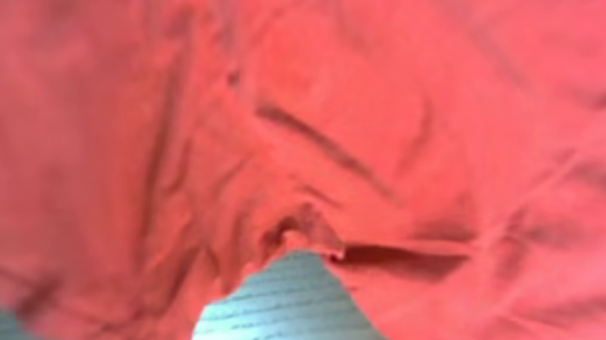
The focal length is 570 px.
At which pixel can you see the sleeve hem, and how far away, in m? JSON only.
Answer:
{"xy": [151, 337], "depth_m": 0.266}

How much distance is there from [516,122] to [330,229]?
11.1 cm

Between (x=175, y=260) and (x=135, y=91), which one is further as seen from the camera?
(x=175, y=260)

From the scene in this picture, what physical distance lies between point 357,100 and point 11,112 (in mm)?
154

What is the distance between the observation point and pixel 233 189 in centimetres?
26.2

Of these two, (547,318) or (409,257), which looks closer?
(409,257)

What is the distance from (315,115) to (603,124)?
0.539 ft

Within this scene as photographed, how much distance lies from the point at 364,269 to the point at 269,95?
0.336 ft

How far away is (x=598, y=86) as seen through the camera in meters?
0.316

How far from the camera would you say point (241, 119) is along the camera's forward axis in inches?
10.14

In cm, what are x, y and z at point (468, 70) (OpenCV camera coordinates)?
(8.0, -4.9, 28.9)

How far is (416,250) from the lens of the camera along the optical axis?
0.301 meters

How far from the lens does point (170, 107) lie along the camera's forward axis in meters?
0.246

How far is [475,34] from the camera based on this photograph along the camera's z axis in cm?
28.6

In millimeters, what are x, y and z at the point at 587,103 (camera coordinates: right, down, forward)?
(149, -35, 316)

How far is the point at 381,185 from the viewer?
28.6 cm

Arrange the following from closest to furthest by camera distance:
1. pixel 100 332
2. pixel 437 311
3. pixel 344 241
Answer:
pixel 100 332
pixel 344 241
pixel 437 311

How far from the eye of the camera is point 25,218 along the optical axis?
236 mm
